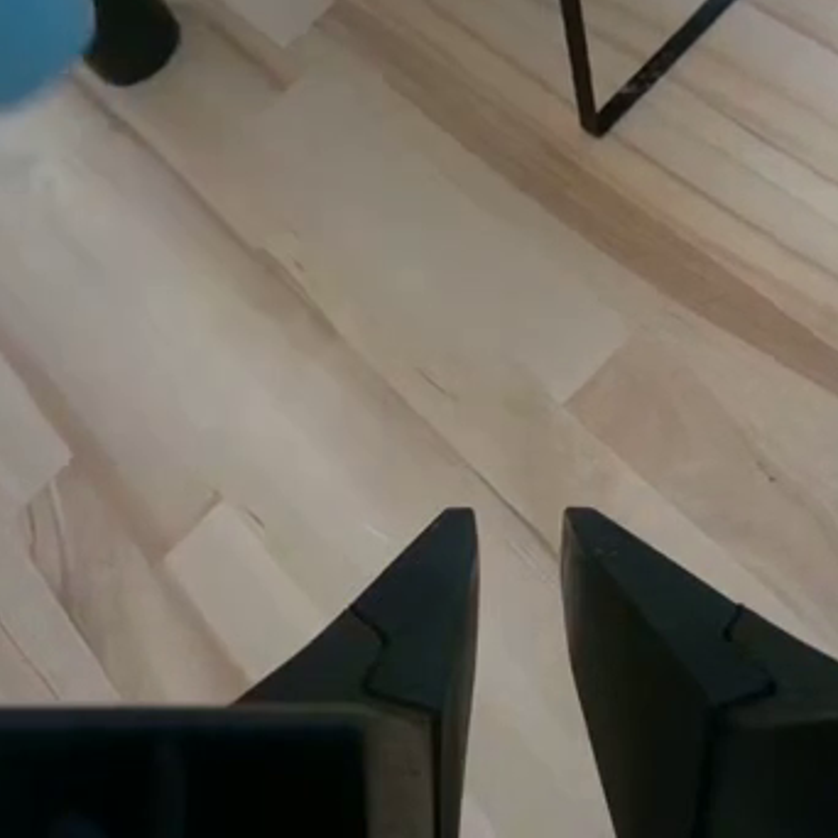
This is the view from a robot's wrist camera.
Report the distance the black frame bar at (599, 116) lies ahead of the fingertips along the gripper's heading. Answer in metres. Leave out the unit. 0.320
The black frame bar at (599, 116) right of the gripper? yes
